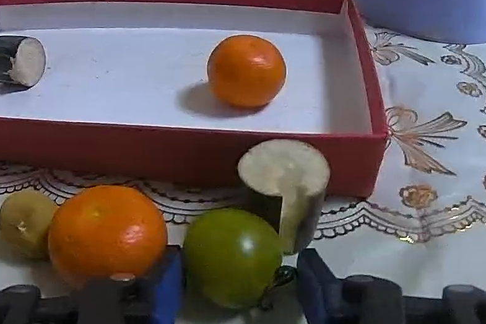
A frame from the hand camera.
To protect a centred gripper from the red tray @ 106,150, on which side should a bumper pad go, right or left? left
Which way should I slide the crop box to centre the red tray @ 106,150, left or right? left
